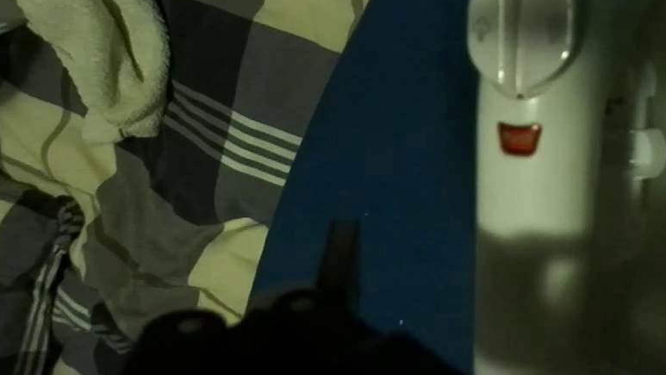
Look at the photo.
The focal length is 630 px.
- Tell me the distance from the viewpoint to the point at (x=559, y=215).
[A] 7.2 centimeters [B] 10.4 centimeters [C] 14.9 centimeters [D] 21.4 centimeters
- [C]
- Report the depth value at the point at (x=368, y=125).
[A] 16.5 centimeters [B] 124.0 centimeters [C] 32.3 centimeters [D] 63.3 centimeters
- [C]
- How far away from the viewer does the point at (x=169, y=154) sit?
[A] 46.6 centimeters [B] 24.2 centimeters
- [A]
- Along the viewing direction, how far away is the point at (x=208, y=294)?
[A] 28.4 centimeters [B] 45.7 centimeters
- [B]
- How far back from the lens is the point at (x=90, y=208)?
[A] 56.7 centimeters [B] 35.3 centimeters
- [A]
